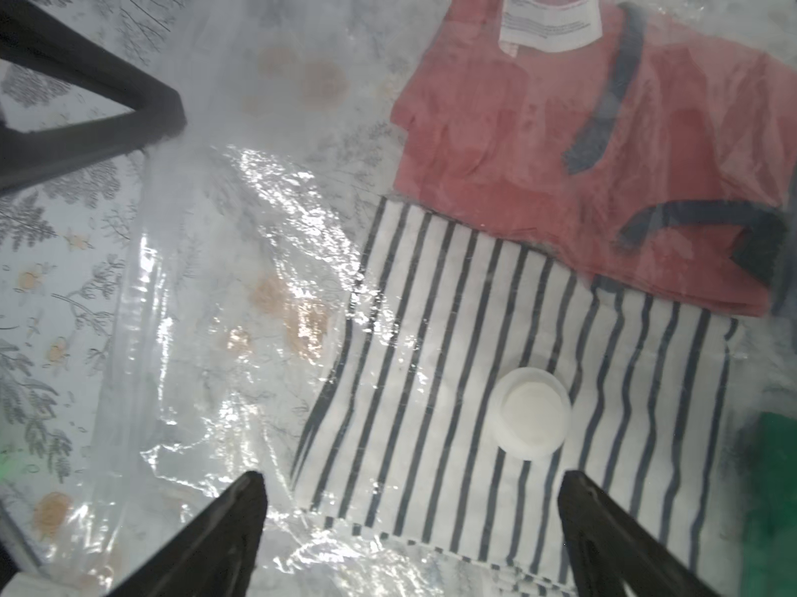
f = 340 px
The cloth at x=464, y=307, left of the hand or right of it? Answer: right
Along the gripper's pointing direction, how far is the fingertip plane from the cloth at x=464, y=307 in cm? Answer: 15.1
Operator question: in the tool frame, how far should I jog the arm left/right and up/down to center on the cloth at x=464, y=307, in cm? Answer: right 3.6, down 2.5
